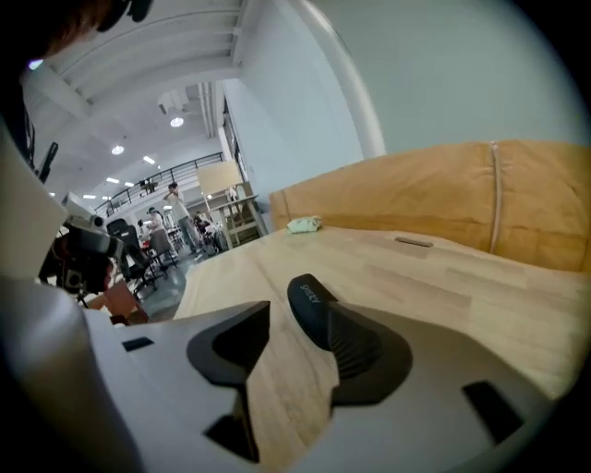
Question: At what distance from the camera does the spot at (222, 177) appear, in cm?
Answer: 277.7 centimeters

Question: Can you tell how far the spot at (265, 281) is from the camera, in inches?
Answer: 14.7 inches

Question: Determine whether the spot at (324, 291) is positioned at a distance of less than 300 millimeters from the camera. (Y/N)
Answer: Y

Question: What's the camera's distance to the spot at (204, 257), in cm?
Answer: 226.1 centimeters

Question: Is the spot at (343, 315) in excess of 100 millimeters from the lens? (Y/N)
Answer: N

